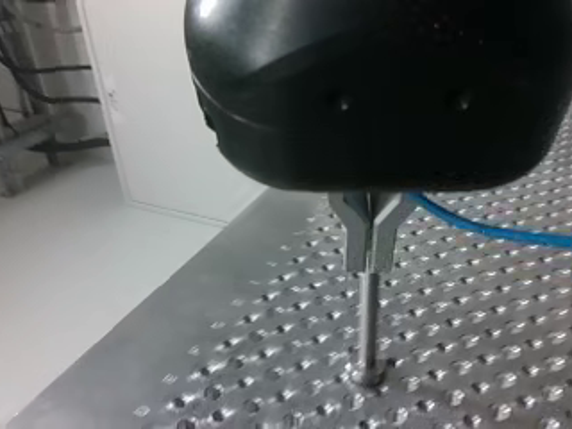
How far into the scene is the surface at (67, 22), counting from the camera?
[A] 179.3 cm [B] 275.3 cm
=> [A]
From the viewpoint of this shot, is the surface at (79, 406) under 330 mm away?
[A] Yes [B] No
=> [A]
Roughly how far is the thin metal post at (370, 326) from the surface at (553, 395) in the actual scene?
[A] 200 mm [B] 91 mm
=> [B]
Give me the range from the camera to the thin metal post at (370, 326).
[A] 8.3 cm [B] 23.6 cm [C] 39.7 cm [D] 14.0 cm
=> [B]
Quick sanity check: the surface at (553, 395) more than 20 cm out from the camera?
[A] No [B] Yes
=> [B]
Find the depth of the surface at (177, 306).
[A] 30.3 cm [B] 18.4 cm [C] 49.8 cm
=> [A]
